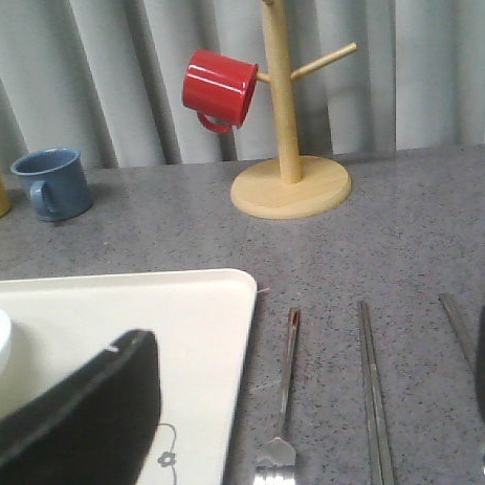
To reach the tray at (199,311), the silver fork at (276,459) would have to move horizontally in the image, toward the left.
best vertical move in the frame to get closer to the silver fork at (276,459): down
Looking at the image, the tray at (199,311) is positioned relative to the silver fork at (276,459) in this vertical direction: up.
